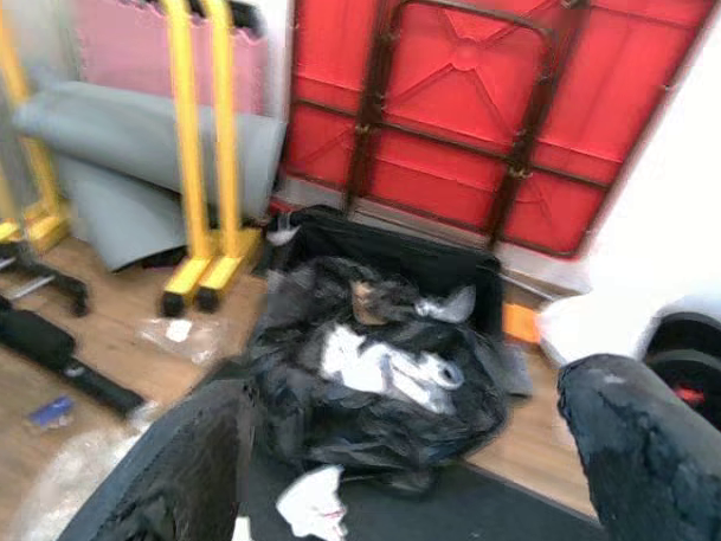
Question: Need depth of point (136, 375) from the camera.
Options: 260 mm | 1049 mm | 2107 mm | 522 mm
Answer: 1049 mm

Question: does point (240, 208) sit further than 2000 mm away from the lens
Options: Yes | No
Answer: No

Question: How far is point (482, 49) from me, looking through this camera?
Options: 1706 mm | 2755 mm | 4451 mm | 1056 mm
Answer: 1056 mm

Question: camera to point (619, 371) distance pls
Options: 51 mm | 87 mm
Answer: 87 mm

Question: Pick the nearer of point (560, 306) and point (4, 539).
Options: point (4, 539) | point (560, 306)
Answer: point (4, 539)

